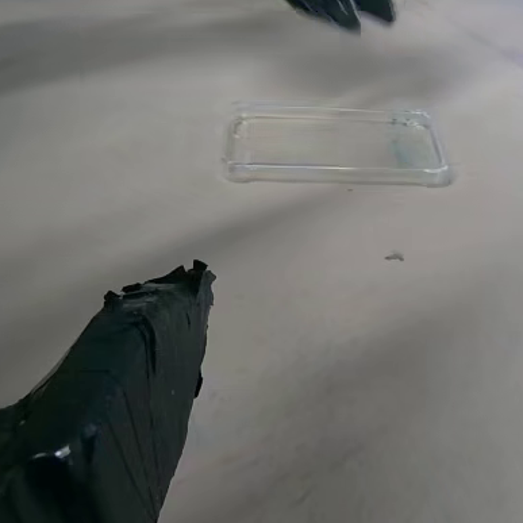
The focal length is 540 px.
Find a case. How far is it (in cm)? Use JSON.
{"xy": [335, 146], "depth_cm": 28.9}
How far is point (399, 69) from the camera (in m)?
0.35
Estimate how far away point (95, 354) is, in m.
0.07
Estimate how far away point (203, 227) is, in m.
0.24
